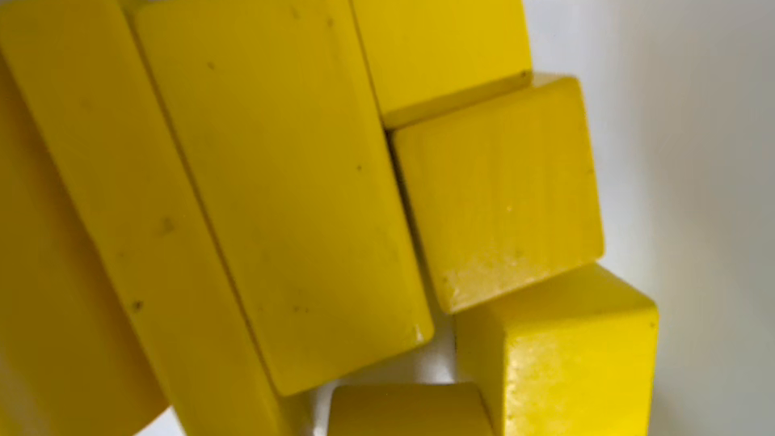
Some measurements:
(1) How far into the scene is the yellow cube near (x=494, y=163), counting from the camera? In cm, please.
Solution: 8.3 centimetres
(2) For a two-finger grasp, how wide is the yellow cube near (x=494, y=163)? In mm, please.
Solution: 30 millimetres
